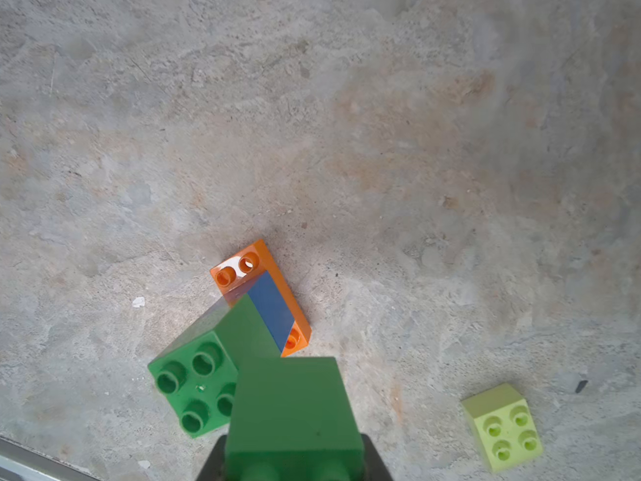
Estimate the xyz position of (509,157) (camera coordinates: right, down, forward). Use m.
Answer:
(0.110, -0.044, 0.207)

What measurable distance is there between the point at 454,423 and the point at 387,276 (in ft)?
0.344

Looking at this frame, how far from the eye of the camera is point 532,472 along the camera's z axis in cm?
22.9

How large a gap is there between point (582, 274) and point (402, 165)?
0.419 feet

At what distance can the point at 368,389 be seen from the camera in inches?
8.58

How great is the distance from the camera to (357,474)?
0.240ft

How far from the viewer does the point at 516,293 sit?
0.706 ft

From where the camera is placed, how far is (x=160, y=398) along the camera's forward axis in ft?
0.698

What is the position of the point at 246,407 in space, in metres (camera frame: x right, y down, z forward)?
(-0.019, 0.040, 0.081)

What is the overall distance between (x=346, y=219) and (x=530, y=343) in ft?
0.456

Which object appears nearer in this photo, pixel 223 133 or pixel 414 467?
pixel 223 133

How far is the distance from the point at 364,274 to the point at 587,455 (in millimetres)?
189

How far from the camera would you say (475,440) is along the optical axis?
0.220 m

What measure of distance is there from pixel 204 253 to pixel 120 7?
0.466ft

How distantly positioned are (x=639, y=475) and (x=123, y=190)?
1.251 ft

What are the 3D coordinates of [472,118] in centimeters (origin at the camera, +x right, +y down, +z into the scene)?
(8.7, -6.6, 20.4)

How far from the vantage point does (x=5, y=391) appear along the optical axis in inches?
8.19

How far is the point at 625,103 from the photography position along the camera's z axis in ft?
0.677

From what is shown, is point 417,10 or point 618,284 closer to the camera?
point 417,10

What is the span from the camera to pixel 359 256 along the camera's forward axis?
20.9 centimetres
